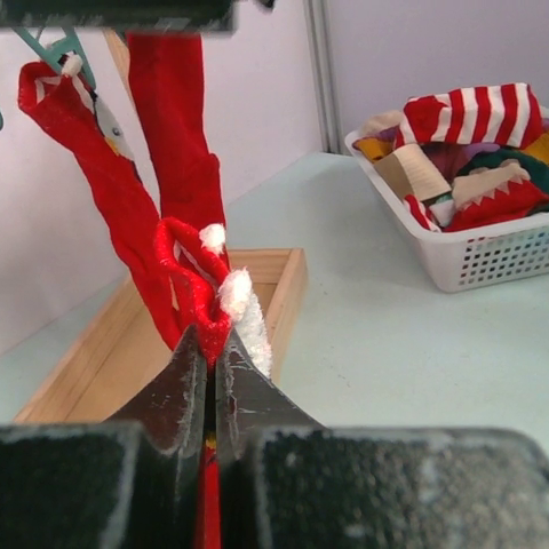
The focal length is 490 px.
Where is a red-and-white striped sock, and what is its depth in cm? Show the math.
Location: (484, 113)
Edges: (468, 143), (469, 88)
Apparent size = √((469 - 468)² + (143 - 88)²) = 55 px
Actual size ≈ 6.6 cm
Distance = focal length · actual size / apparent size = 490 · 6.6 / 55 = 58.8 cm
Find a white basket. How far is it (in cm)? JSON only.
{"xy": [548, 243], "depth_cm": 50.9}
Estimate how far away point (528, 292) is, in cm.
54.1
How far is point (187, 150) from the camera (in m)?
0.335
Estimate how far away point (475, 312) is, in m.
0.537
